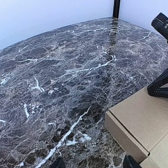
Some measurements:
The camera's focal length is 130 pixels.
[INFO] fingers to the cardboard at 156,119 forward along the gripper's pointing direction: 9.1 centimetres.
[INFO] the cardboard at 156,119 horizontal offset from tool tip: 9.8 centimetres to the right.
